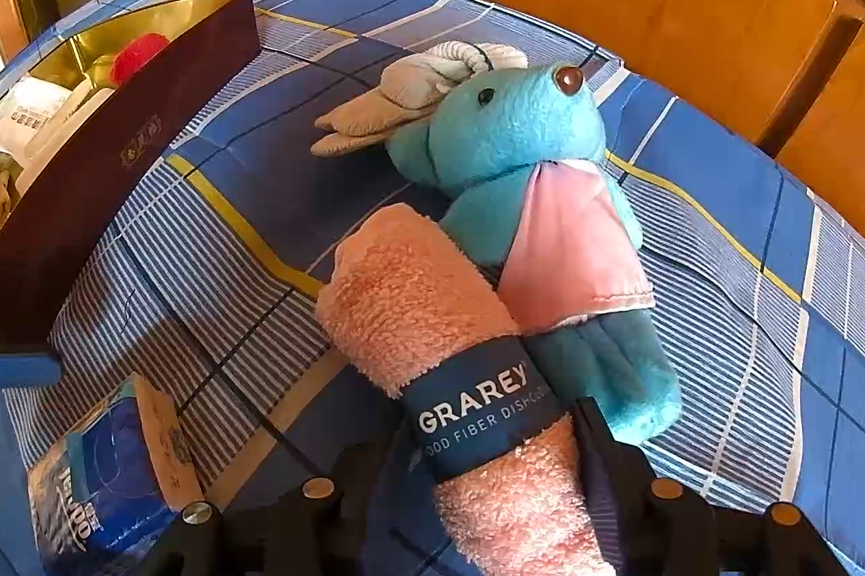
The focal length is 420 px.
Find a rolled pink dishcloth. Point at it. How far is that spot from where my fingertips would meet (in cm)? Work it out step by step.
Where the fingertips would meet: pixel (492, 410), depth ≈ 12.9 cm
Rolled pink dishcloth: pixel (423, 297), depth ≈ 10.4 cm
Ahead = object depth - fingertip depth = 10.4 - 12.9 = -2.5 cm
Right of the fingertips ≈ -1.7 cm
Down from the fingertips ≈ -3.6 cm
Total distance = √(ahead² + right² + down²) = √((-2.5)² + (-1.7)² + (-3.6)²) = 4.7 cm
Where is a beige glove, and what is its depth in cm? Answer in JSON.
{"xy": [423, 92], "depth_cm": 16.7}
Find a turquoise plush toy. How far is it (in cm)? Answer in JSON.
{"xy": [512, 140], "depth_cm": 13.0}
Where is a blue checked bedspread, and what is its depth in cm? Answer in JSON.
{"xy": [806, 365], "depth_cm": 17.0}
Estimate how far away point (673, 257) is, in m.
0.185
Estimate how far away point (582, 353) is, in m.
0.127
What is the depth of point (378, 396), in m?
0.129
